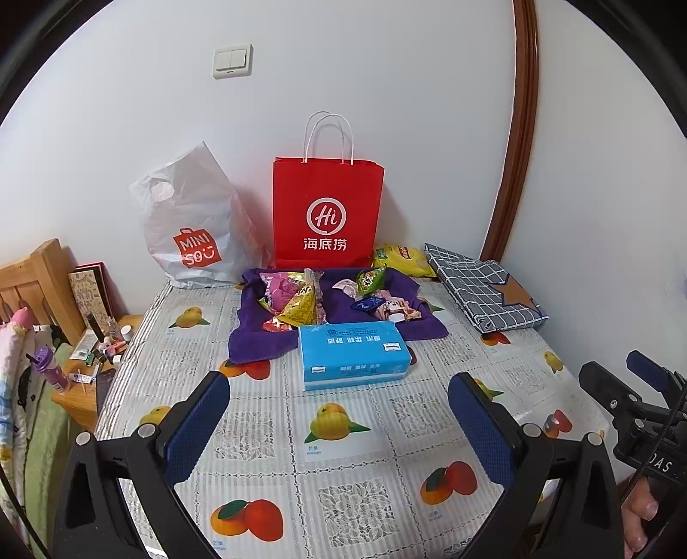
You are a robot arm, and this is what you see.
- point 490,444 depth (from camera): 0.07 m
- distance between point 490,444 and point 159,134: 0.75 m
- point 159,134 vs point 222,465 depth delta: 0.18 m
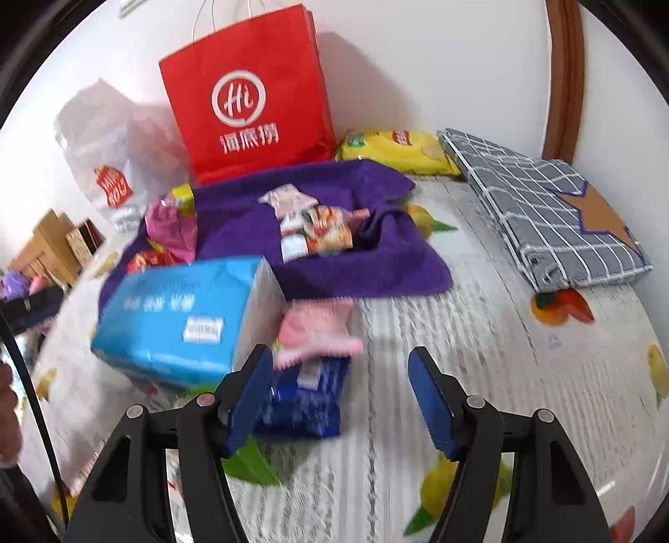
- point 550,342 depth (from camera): 0.15 m
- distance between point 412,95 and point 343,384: 0.45 m
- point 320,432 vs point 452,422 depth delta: 0.07 m
